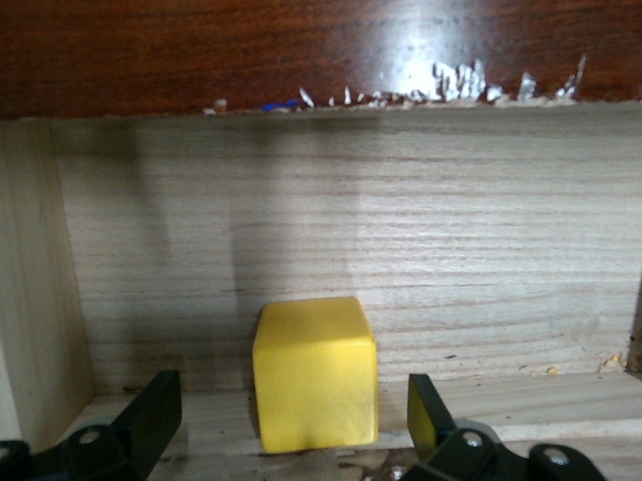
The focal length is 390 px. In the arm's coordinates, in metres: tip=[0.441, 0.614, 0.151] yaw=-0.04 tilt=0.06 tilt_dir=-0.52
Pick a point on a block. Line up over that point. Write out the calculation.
Block: at (316, 376)
Going straight down, the gripper lands at: (298, 383)
Error right in the image ~ 0.008 m
Error up in the image ~ 0.008 m
Image right, in the arm's axes = (cos(yaw), sin(yaw)) = (cos(-0.04), sin(-0.04)) = (0.999, -0.040)
Image up, in the arm's axes = (-sin(yaw), cos(yaw)) = (0.040, 0.999)
Move = error right * image right + error up * image up = 0.008 * (0.999, -0.040) + 0.008 * (0.040, 0.999) = (0.008, 0.008) m
Goal = tip + move = (0.441, 0.614) + (0.008, 0.008) = (0.449, 0.622) m
Distance to move = sqrt(0.008**2 + 0.008**2) = 0.011 m
Lined up already (within 0.02 m)? 0.011 < 0.02, so yes
